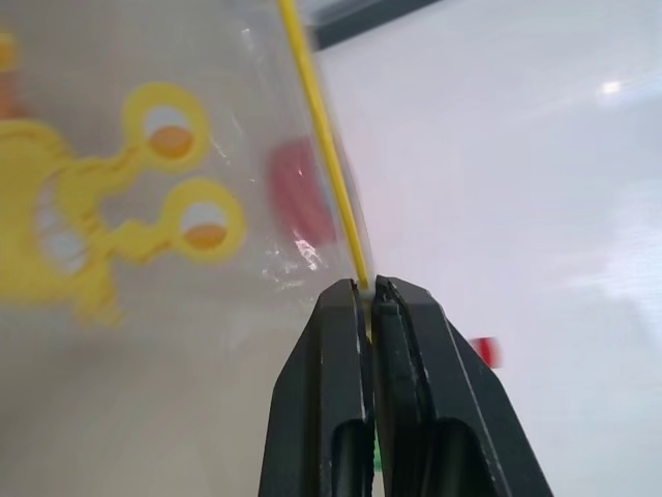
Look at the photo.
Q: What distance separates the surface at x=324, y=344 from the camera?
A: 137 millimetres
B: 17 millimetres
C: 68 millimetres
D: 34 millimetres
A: C
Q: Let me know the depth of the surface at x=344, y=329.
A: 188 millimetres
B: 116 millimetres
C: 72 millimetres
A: C
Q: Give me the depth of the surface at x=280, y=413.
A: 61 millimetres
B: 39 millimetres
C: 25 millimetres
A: A
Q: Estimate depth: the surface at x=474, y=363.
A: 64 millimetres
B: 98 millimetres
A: A
